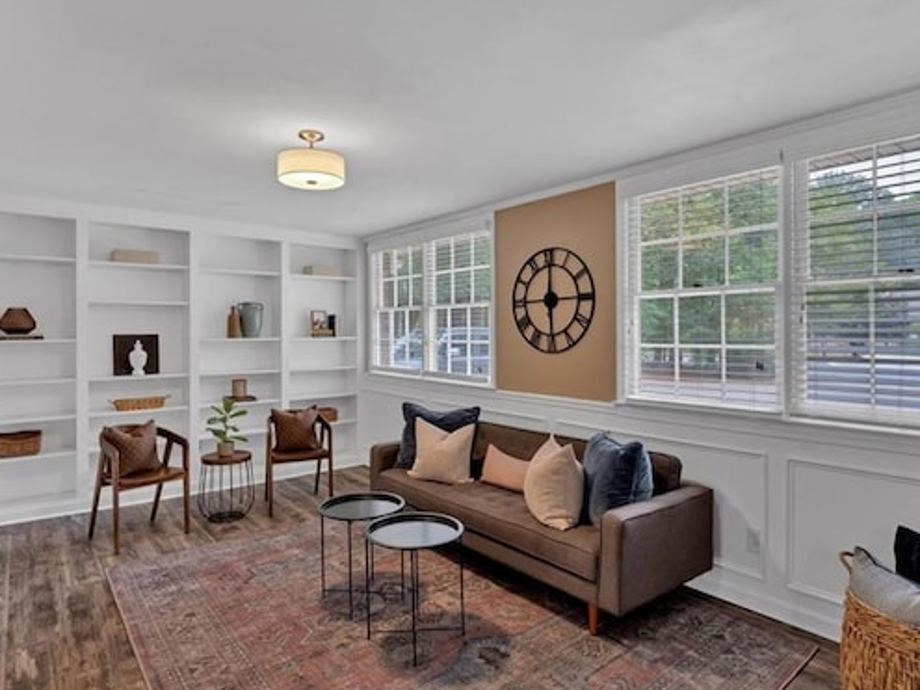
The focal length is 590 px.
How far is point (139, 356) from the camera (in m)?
5.18
